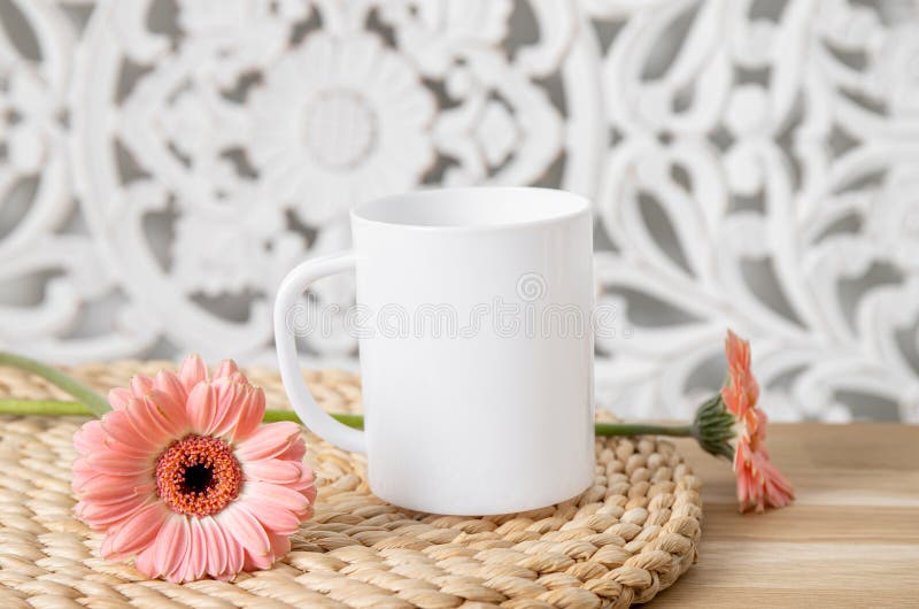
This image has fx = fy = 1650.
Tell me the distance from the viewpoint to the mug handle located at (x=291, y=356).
I'd say 56.3 centimeters.

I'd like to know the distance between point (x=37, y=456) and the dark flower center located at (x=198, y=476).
Best guess: 13.3 centimeters.

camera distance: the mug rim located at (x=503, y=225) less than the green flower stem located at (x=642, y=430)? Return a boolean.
True

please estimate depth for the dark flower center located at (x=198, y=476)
The camera is 52.9 centimeters from the dark flower center located at (x=198, y=476).

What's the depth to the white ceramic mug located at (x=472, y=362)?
53.5 centimeters.

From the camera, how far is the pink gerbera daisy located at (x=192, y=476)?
About 52.8 centimeters.

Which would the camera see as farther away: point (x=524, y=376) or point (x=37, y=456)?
Point (x=37, y=456) is further away.

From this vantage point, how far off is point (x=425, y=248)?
The depth is 52.8 centimeters.

